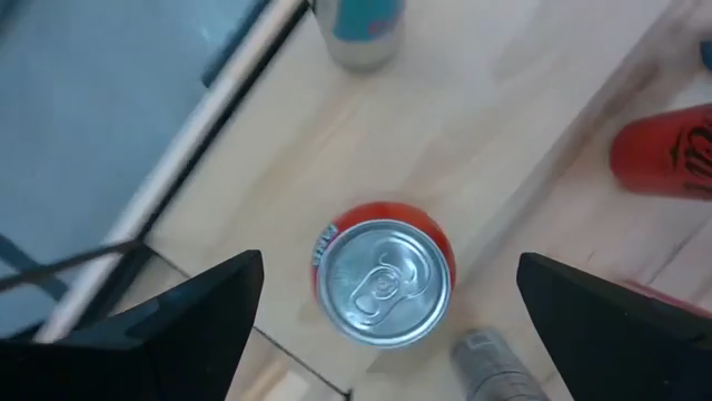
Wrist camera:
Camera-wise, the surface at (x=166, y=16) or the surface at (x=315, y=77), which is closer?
surface at (x=315, y=77)
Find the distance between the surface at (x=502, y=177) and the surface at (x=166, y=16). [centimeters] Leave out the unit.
127
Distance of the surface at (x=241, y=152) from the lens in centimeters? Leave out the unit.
27
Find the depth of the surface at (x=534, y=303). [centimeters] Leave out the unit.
10
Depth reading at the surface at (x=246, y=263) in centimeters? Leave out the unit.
9
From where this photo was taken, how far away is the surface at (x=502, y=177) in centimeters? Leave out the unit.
26
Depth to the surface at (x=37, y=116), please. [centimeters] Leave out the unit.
119
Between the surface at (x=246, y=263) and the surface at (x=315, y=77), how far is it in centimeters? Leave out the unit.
20
